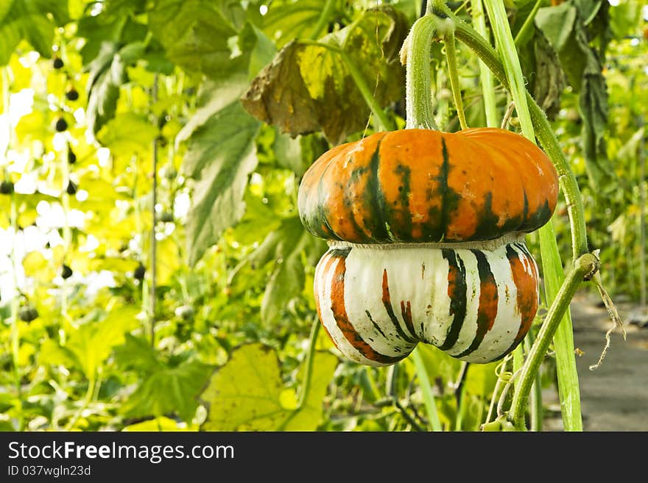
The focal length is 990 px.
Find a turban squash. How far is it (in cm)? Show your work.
Pixel: (428, 240)
Edges: (317, 311), (551, 165)
Span in the image = sqrt((551 - 317)^2 + (311 - 165)^2) = 276 px
True span ≈ 18.7 cm
Distance = focal length * true span / span in the image = 990 * 18.7 / 276 = 67.1 cm
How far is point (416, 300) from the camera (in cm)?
67.1
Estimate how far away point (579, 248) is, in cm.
75.2
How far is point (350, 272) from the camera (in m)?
0.68
